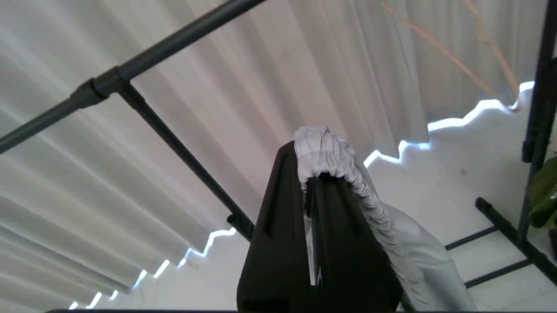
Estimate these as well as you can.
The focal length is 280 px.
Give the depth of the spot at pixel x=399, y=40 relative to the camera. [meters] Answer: Roughly 1.11 meters.
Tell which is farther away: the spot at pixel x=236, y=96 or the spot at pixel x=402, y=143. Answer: The spot at pixel x=402, y=143 is further away.
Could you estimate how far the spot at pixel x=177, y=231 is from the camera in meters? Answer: Depth: 1.54 meters.
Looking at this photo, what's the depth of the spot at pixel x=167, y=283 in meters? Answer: Roughly 1.60 meters from the viewpoint.
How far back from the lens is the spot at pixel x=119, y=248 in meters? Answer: Close to 1.51 meters.
